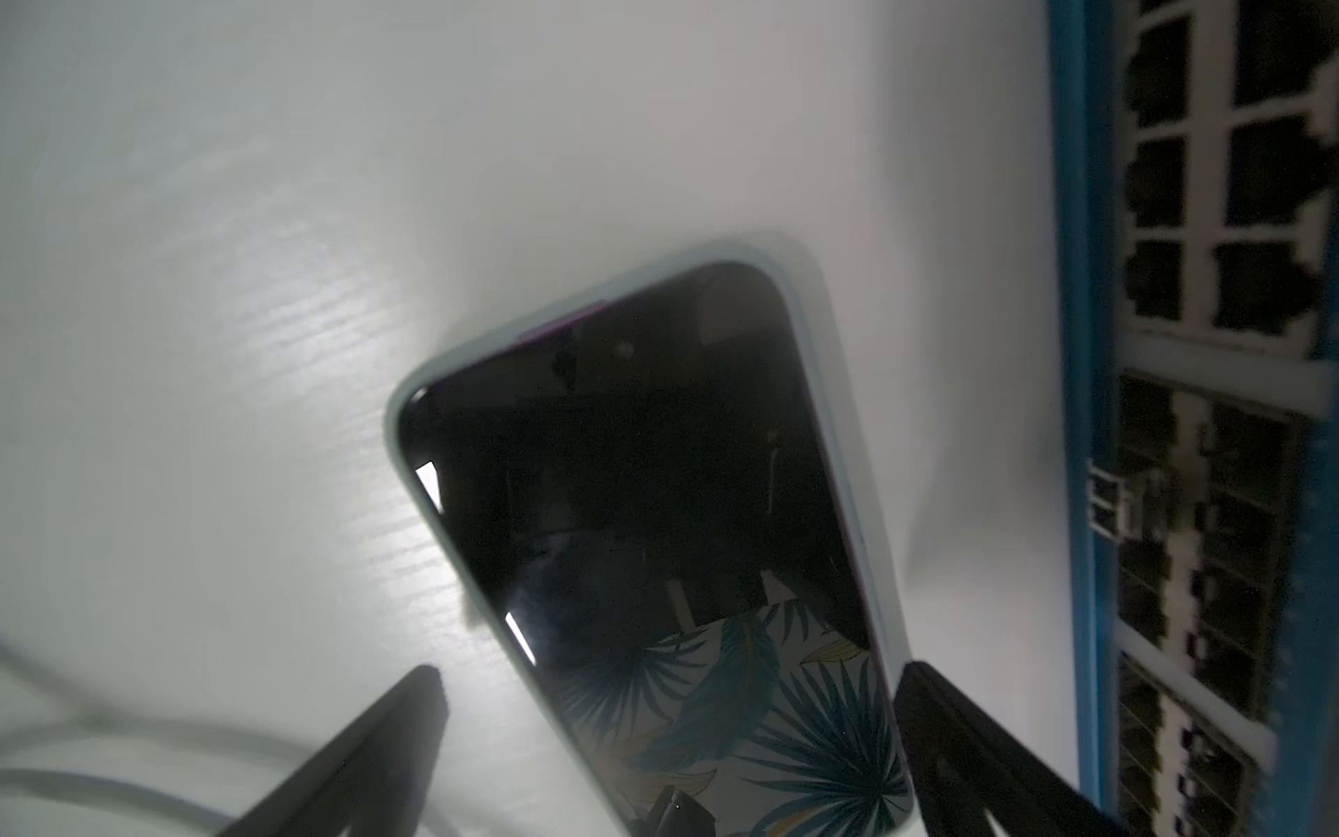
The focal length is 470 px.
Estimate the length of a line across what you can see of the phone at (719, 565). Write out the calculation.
True size ~ 8.1 cm
Edge pixels: (494, 629), (858, 526)
Apparent size = sqrt((858 - 494)**2 + (629 - 526)**2) = 378 px
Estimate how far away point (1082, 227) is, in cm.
8.4
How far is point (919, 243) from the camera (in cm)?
8.7
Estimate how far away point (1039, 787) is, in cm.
6.2
